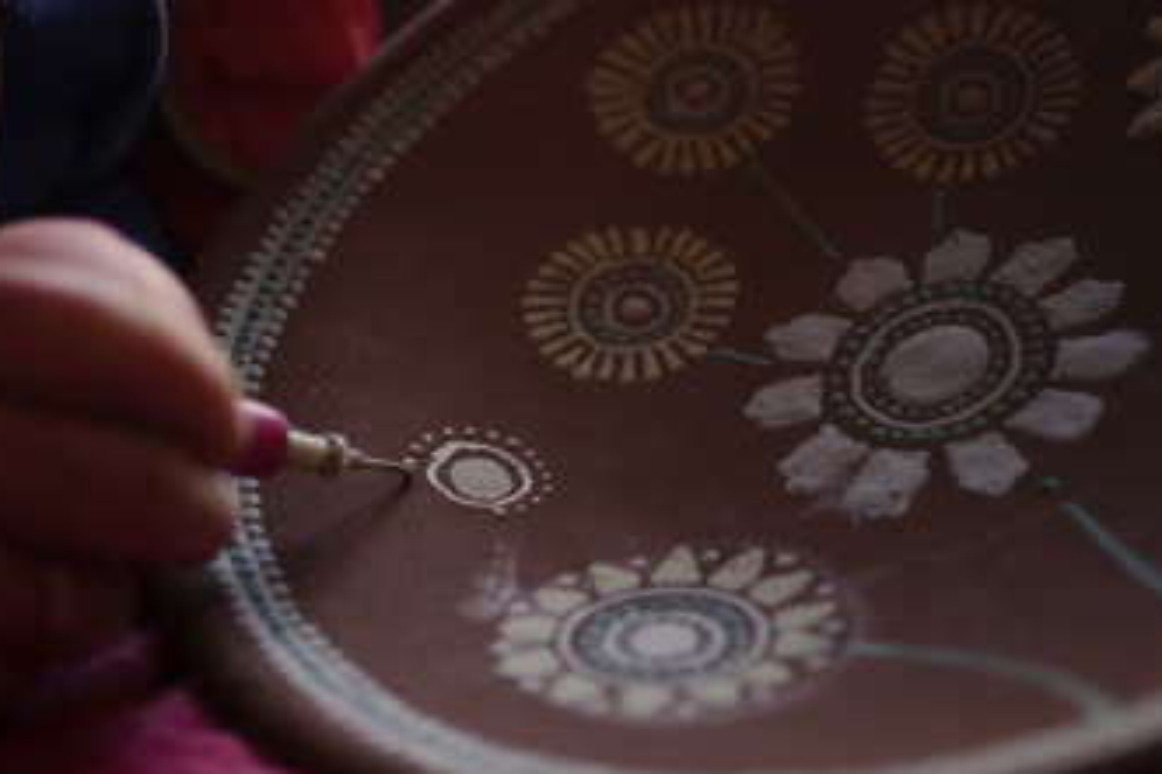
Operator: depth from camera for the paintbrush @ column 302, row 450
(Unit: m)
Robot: 0.480 meters
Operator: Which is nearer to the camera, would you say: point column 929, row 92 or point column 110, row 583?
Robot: point column 110, row 583
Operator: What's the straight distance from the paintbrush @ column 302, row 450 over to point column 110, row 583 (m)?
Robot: 0.057 meters
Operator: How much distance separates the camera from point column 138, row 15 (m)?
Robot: 0.553 meters
